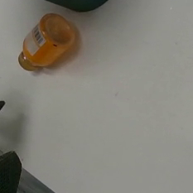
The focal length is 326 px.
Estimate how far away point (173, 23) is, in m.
0.47
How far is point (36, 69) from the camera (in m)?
0.61
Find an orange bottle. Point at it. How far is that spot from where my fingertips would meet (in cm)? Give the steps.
Where the fingertips would meet: at (115, 158), depth ≈ 14.9 cm
Orange bottle: at (46, 40), depth ≈ 51.2 cm
Ahead = object depth - fingertip depth = 51.2 - 14.9 = 36.3 cm
Right of the fingertips ≈ -12.4 cm
Down from the fingertips ≈ -14.4 cm
Straight-line distance = sqrt(ahead^2 + right^2 + down^2) = sqrt(36.3^2 + (-12.4)^2 + (-14.4)^2) = 41.0 cm
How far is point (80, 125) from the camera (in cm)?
54.9
